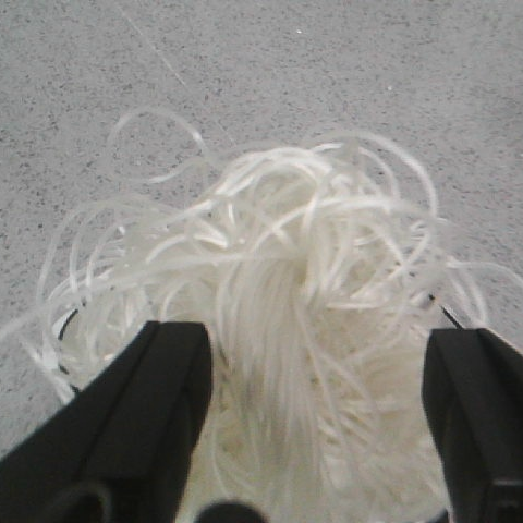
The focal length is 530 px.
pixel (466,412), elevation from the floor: 0.154 meters
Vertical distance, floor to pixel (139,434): 0.155 meters
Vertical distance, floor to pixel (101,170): 0.000 meters
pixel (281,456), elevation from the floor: 0.100 meters
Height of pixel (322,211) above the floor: 0.117 meters
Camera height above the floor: 0.239 meters
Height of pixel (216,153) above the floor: 0.000 meters
